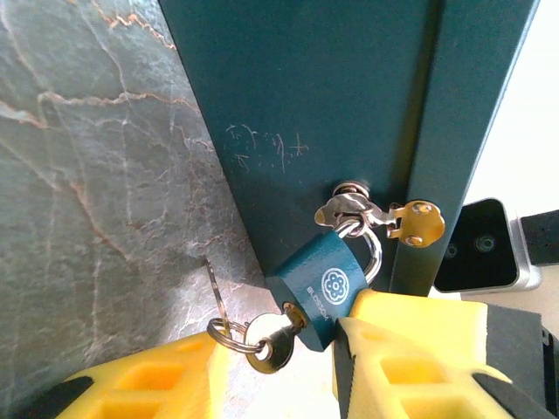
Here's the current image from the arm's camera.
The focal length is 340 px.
### how much left or right till im lined up with the padlock seen at (x=319, y=292)
A rough figure will do.
1 cm to the right

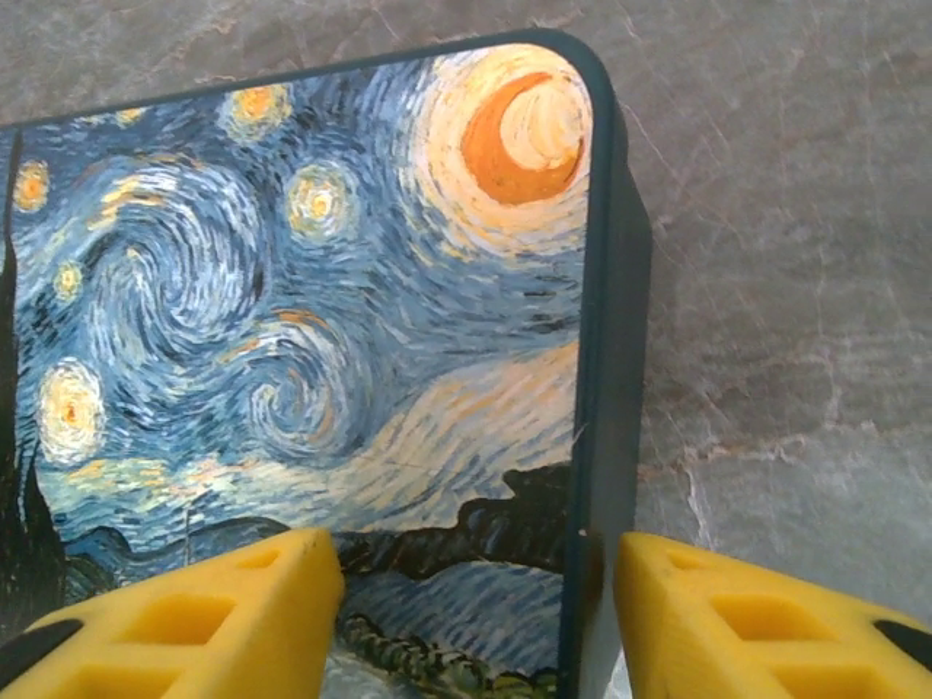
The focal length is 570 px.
### how much left or right till im lined up with the lid seen at (x=321, y=291)
A rough figure will do.
3 cm to the left

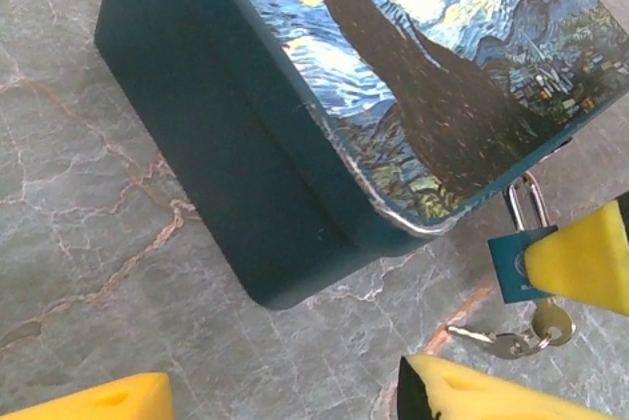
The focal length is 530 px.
### how much left or right till im lined up with the box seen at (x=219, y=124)
A rough figure will do.
2 cm to the left

